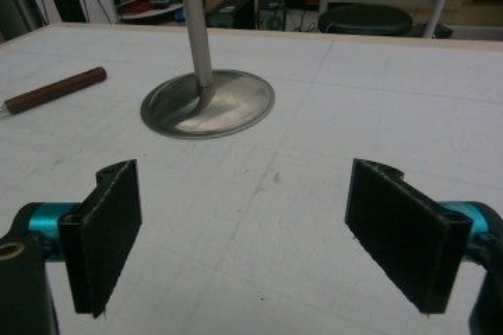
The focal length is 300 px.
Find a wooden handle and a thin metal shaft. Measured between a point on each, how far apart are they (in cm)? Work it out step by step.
Wooden handle: at (69, 85), depth ≈ 38.5 cm
Thin metal shaft: at (2, 109), depth ≈ 36.4 cm
Gap across the image ≈ 7.9 cm
Depth gap = 38.5 - 36.4 = 2.1 cm
Straight-line distance = √(gap across the image² + depth gap²) = √(7.9² + 2.1²) = 8.2 cm
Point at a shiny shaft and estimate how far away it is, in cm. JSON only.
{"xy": [199, 23], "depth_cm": 28.1}
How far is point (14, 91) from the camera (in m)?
0.417
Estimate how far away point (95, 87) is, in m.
0.397
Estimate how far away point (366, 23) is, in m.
1.043
